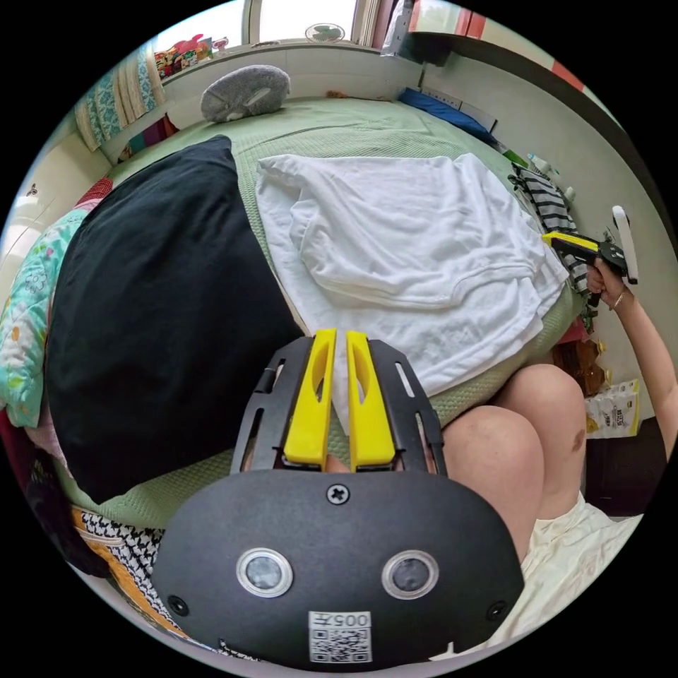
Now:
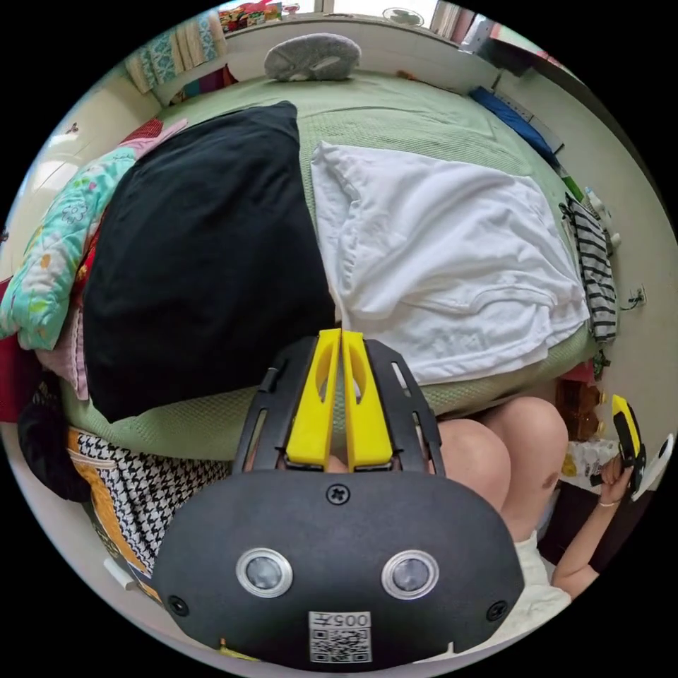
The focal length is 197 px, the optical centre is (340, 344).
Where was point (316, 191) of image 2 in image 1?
[264, 218]
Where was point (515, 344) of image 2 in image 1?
[509, 325]
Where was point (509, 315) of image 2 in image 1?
[494, 297]
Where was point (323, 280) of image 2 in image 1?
[285, 310]
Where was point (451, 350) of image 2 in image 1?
[446, 351]
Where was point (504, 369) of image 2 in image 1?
[505, 354]
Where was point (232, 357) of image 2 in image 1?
[199, 418]
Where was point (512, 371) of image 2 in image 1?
[513, 354]
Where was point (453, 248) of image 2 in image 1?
[418, 244]
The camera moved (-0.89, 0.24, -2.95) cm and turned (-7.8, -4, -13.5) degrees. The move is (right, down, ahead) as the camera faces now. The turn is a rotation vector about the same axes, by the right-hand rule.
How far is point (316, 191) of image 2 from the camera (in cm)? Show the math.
Match in image 1: (264, 218)
Lens distortion: too large to triangulate
Depth by eye: about 23.8 cm
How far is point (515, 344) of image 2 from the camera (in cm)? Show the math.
Match in image 1: (509, 325)
Lens distortion: too large to triangulate
Depth by eye: about 23.0 cm
